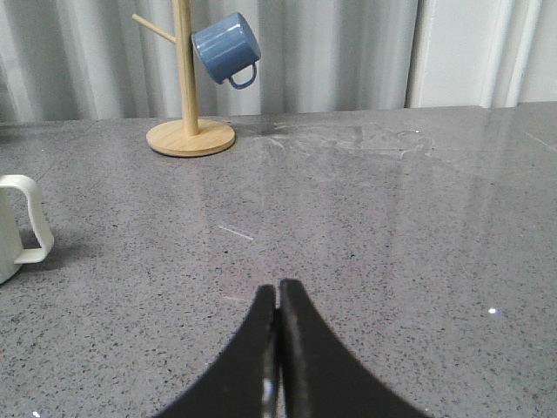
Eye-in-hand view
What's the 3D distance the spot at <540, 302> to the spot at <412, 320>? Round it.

About 10 centimetres.

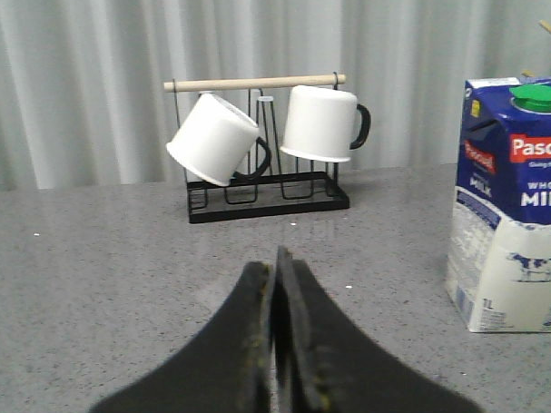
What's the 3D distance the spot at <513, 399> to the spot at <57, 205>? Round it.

About 62 centimetres.

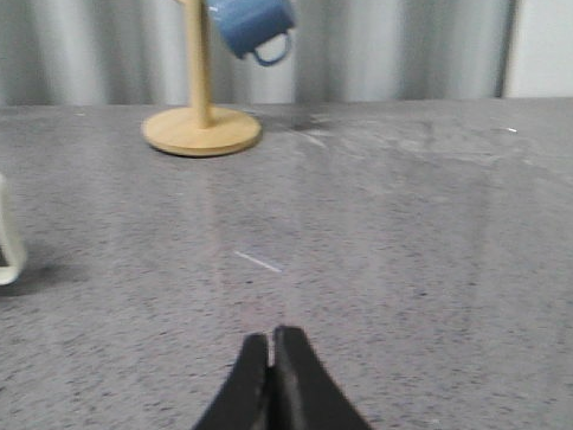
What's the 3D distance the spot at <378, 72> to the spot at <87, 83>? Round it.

About 38 centimetres.

